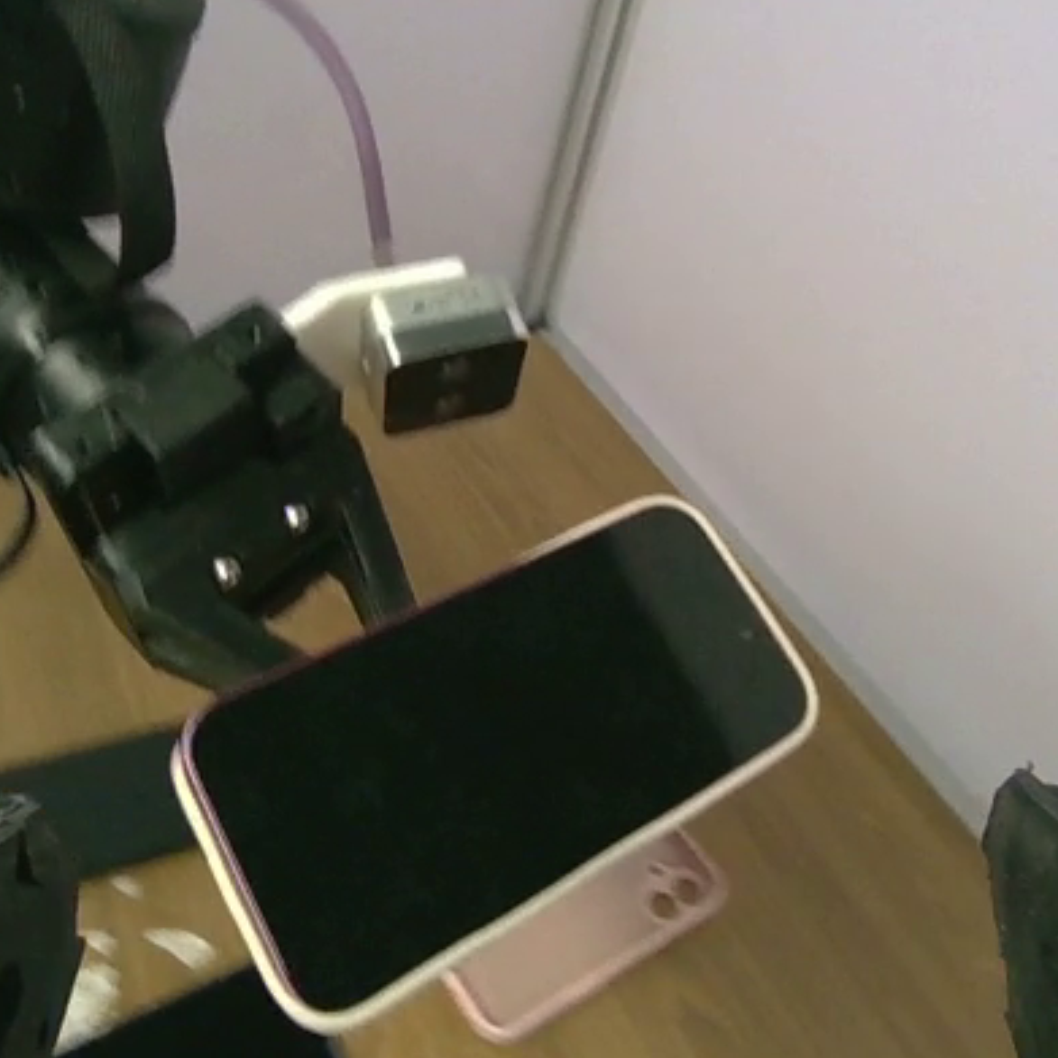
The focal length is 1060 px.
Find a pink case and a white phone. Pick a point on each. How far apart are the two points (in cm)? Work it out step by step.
Pink case: at (664, 888), depth ≈ 54.3 cm
White phone: at (404, 788), depth ≈ 23.1 cm
Offset across the image ≈ 17.1 cm
Depth offset = 54.3 - 23.1 = 31.2 cm
Straight-line distance = √(offset across the image² + depth offset²) = √(17.1² + 31.2²) = 35.6 cm
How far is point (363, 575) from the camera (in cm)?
25.8
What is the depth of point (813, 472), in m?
0.72
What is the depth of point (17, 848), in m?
0.08
